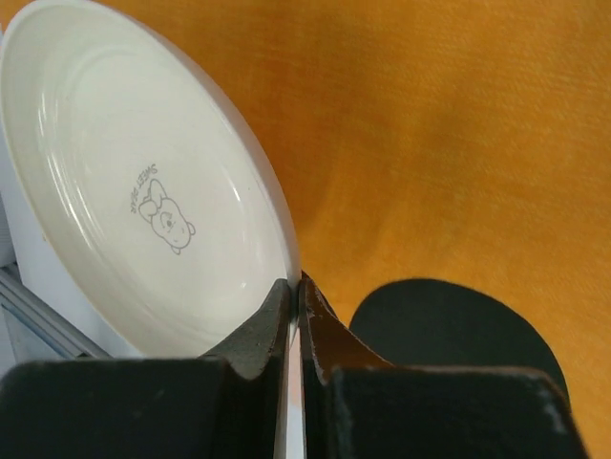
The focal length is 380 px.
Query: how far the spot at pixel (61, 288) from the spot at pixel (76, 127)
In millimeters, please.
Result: 352 mm
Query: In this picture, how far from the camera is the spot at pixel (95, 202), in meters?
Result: 0.221 m
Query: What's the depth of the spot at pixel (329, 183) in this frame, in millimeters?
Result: 209 mm
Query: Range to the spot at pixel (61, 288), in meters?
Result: 0.467 m
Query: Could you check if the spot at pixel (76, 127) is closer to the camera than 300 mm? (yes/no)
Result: Yes
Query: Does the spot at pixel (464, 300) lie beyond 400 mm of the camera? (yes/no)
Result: No
